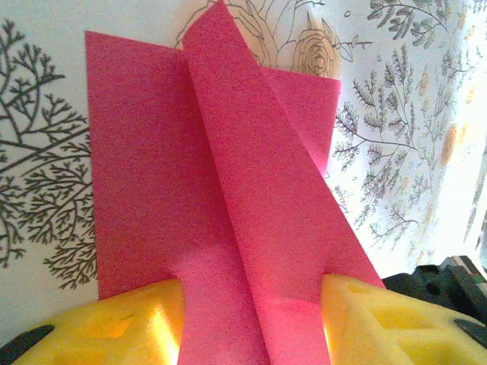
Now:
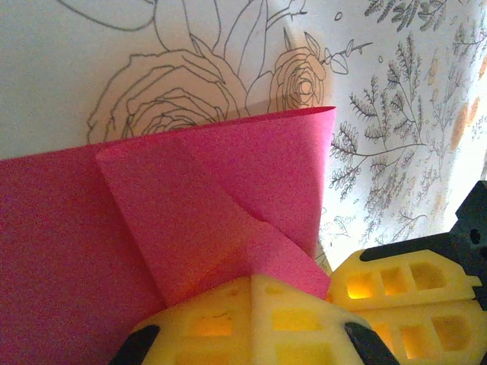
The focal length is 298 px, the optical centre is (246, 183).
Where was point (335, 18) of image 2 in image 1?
[345, 15]
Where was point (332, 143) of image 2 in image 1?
[337, 116]
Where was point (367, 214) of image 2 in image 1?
[364, 196]
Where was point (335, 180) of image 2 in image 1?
[337, 151]
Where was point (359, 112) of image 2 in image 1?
[360, 97]
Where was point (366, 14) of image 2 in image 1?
[368, 19]
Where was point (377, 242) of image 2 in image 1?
[371, 229]
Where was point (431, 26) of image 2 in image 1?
[421, 43]
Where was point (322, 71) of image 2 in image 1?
[332, 53]
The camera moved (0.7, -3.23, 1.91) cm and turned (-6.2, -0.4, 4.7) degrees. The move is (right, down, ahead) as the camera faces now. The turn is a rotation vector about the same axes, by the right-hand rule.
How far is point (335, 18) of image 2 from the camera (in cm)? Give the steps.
In image 1: (345, 15)
Lens distortion: small
Corrected for the turn = (345, 15) rotated by (6.2, 0.4, -4.7) degrees = (338, -39)
Shift in y = -39 - 18 = -57 px
Pixels from centre = -39 - 183 = -222 px
Depth = (focal length * move down - pixels from centre * move ahead) / shift = (298 * (-3.23) - (-222) * 1.91) / (-57) = (-962.54 - (-424.02)) / (-57) = -538.52 / (-57) = 9.4 cm
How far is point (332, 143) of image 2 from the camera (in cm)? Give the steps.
In image 1: (337, 116)
Lens distortion: small
Corrected for the turn = (337, 116) rotated by (6.2, 0.4, -4.7) degrees = (335, 73)
Shift in y = 73 - 143 = -70 px
Pixels from centre = 73 - 183 = -110 px
Depth = (focal length * move down - pixels from centre * move ahead) / shift = (298 * (-3.23) - (-110) * 1.91) / (-70) = (-962.54 - (-210.1)) / (-70) = -752.44 / (-70) = 10.7 cm
